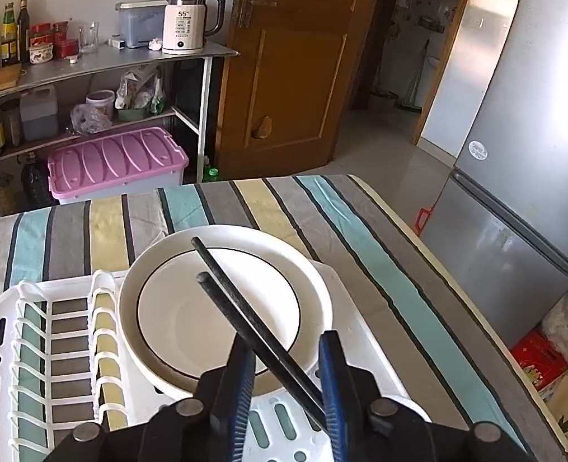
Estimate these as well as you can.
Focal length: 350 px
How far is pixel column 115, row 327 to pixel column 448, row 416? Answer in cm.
Around 32 cm, point to point.
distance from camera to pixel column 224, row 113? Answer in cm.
The depth is 141 cm.
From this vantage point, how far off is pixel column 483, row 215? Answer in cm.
Somewhere near 86 cm.
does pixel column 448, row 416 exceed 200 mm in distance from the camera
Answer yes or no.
yes
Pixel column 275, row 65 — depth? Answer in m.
It's about 1.40 m away.
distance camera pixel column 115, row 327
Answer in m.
Maybe 0.27 m.
